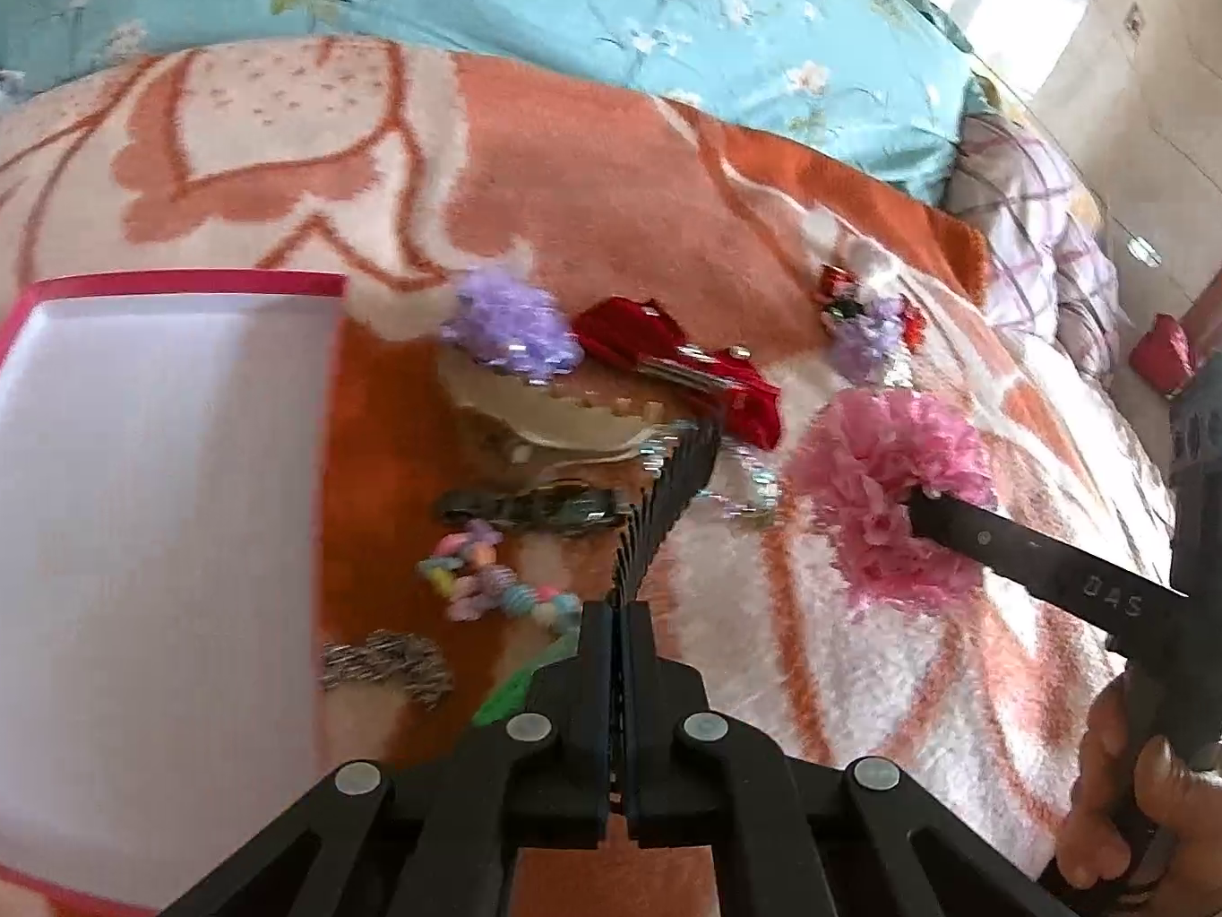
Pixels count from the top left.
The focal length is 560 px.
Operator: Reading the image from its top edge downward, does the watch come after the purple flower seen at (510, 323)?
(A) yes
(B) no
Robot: A
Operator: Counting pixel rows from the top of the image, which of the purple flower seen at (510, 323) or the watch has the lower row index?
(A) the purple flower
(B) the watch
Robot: A
